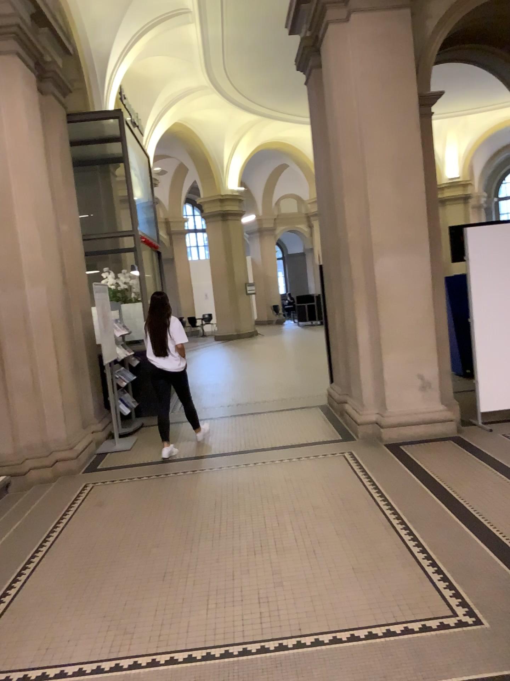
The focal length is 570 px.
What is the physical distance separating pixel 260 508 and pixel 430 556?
4.29 ft

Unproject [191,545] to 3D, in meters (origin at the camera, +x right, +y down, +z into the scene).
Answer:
(-0.41, 1.29, 3.56)

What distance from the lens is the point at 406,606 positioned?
8.78 feet

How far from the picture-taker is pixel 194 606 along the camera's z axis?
9.41 ft

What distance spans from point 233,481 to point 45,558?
5.13ft

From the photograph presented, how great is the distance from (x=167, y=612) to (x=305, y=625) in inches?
27.9

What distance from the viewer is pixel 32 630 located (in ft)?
9.20

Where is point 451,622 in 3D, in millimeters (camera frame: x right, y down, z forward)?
(866, 1255, 2516)

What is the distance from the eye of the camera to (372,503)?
12.9 ft

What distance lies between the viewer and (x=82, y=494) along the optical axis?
4.71 metres

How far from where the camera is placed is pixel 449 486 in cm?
404

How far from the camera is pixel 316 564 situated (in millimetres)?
3162

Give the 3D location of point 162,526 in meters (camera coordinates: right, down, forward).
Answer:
(-0.64, 1.29, 3.90)

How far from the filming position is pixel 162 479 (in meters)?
4.88

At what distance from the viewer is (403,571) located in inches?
117
